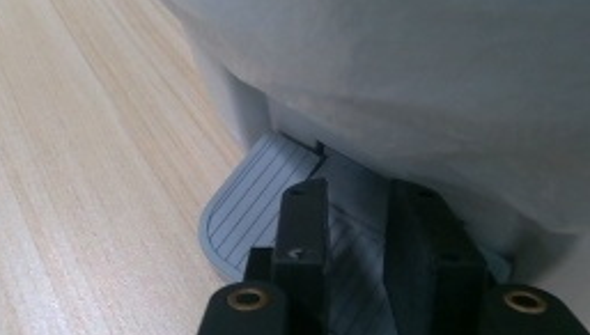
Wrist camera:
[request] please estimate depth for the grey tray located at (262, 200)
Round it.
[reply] 0.10 m
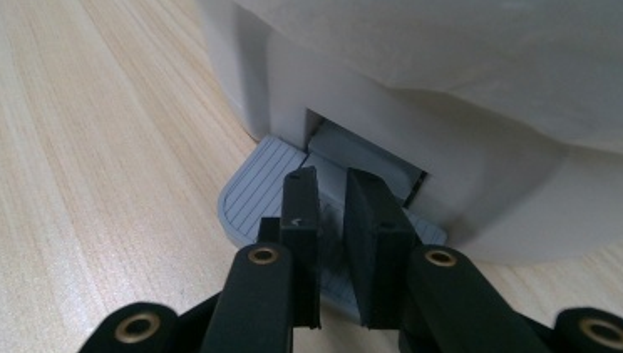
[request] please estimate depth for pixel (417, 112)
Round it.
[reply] 0.07 m
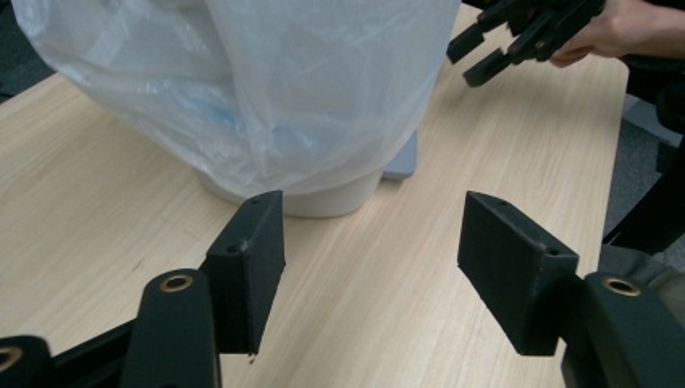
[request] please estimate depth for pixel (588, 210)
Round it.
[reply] 0.35 m
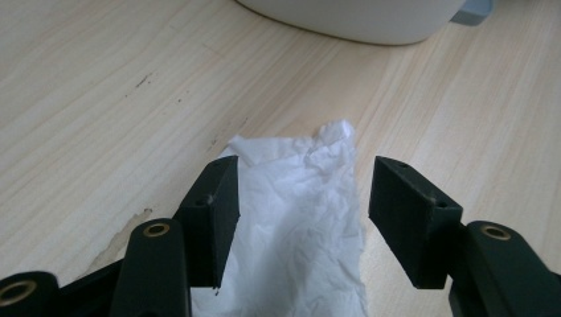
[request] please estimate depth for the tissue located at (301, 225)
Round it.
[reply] 0.14 m
